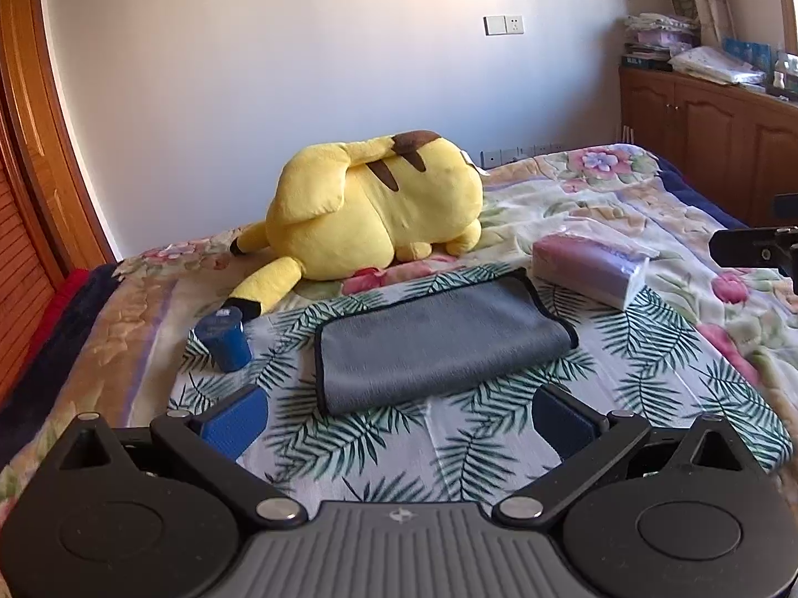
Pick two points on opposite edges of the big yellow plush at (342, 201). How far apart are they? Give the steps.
Actual size ≈ 22.8 cm
Edges: (324, 143), (363, 270)
Apparent size = √((363 − 324)² + (270 − 143)²) = 133 px
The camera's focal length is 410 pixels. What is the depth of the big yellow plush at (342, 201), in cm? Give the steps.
Depth = focal length × actual size ÷ apparent size = 410 × 22.8 ÷ 133 = 70.3 cm
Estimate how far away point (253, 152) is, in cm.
154.8
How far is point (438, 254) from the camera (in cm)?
74.2
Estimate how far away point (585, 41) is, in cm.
147.0
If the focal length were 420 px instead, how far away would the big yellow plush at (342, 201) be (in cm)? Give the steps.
Depth = focal length × actual size ÷ apparent size = 420 × 22.8 ÷ 133 = 72.0 cm
